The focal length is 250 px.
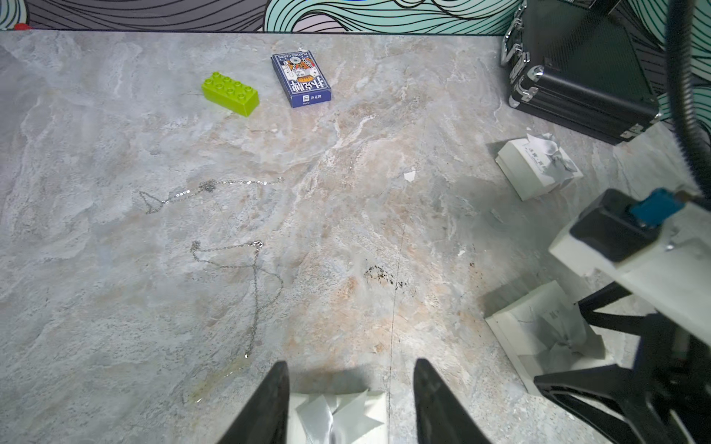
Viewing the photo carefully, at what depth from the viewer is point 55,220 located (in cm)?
24.4

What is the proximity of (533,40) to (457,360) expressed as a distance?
0.50 metres

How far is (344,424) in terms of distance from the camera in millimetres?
202

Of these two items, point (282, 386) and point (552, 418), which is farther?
point (552, 418)

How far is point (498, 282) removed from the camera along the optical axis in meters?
0.28

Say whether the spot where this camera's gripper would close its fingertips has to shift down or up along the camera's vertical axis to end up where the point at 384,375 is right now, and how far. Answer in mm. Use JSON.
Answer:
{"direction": "down", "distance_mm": 76}

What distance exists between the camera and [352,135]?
0.35 metres

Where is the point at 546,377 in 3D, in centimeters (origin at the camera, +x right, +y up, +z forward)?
(16.0, -11.6, 20.3)

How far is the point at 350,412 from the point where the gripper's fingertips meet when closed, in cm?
14.4

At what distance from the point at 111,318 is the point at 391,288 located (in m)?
0.26

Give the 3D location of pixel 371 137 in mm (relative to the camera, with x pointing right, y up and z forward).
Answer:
(30, 118, 352)

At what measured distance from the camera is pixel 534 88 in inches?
15.34

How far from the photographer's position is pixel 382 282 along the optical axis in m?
0.26

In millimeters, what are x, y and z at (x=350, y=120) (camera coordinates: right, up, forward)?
(-1, 145, 361)

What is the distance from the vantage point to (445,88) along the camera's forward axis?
42.8cm

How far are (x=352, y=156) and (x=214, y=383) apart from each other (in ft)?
0.88

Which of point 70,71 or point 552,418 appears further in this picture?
point 70,71

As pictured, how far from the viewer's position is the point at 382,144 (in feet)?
1.14

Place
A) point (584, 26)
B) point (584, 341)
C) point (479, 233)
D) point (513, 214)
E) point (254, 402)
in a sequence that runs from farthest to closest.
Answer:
point (584, 26), point (513, 214), point (479, 233), point (584, 341), point (254, 402)

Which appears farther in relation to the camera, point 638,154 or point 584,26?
point 584,26

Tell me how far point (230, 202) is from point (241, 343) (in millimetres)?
140

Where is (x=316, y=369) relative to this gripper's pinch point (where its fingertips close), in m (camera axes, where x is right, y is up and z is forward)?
(-0.031, -0.068, 0.125)

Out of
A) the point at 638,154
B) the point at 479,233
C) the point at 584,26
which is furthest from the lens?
the point at 584,26

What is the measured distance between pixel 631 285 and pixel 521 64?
39.8 cm

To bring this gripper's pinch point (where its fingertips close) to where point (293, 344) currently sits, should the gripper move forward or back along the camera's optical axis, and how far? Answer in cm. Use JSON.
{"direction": "forward", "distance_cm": 13.1}

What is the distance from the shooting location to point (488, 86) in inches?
17.70

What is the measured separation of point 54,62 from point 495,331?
62.5cm
